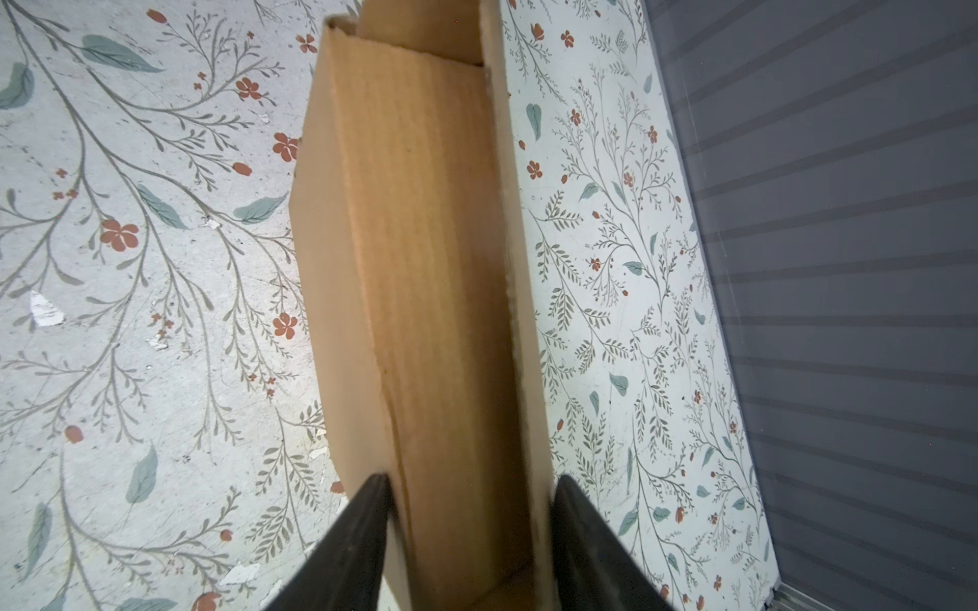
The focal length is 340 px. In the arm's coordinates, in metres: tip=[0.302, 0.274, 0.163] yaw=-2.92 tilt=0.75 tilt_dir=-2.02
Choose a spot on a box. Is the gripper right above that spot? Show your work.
Box: pixel (402, 206)
Going straight down, the gripper lands at: (466, 493)
Error right in the picture ≈ -0.020 m
Error up in the picture ≈ 0.072 m
Picture right, in the arm's axes = (cos(yaw), sin(yaw)) = (cos(-2.92), sin(-2.92)) = (-0.976, -0.220)
Picture up, in the arm's axes = (-sin(yaw), cos(yaw)) = (0.220, -0.976)
Move = error right × picture right + error up × picture up = -0.020 × (-0.976, -0.220) + 0.072 × (0.220, -0.976) = (0.035, -0.066) m
Target = tip + move = (0.302, 0.274) + (0.035, -0.066) = (0.337, 0.208) m
Length of the move = √(0.035² + (-0.066)²) = 0.075 m
Lined up (within 0.02 m)? 0.075 ≥ 0.02, so no
